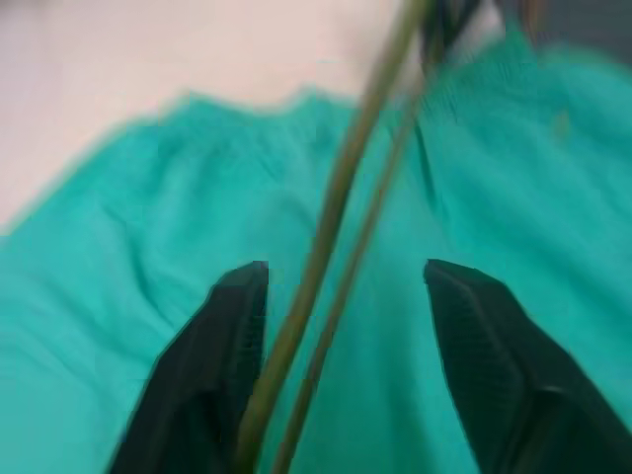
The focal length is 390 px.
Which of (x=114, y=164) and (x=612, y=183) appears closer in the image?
(x=612, y=183)

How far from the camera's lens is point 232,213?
203 mm

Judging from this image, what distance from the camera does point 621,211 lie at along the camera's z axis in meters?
0.167

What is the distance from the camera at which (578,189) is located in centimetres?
17.4

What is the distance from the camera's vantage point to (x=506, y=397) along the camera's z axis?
0.065 metres

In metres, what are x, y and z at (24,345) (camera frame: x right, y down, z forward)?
(-0.141, 0.052, 0.186)

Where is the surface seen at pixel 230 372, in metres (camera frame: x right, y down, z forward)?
(-0.014, 0.023, 0.065)

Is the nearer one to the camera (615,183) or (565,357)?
(565,357)

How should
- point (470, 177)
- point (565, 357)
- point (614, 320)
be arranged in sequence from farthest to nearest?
point (470, 177), point (614, 320), point (565, 357)

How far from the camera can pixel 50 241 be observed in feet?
0.707

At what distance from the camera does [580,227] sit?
6.47 inches

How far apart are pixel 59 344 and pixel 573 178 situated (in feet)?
0.826

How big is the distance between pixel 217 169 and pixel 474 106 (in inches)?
5.78

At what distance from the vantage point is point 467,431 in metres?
0.079

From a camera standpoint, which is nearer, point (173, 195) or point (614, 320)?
point (614, 320)

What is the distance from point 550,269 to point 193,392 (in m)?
0.151

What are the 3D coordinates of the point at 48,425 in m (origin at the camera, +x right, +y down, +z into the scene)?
(-0.114, 0.080, 0.165)

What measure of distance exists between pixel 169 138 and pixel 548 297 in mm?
217

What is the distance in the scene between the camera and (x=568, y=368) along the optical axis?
6.2cm

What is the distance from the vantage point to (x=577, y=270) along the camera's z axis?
15.6 centimetres

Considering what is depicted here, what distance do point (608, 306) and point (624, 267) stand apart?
0.72 inches

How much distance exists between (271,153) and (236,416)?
172 millimetres

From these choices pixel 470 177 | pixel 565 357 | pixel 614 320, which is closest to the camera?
pixel 565 357
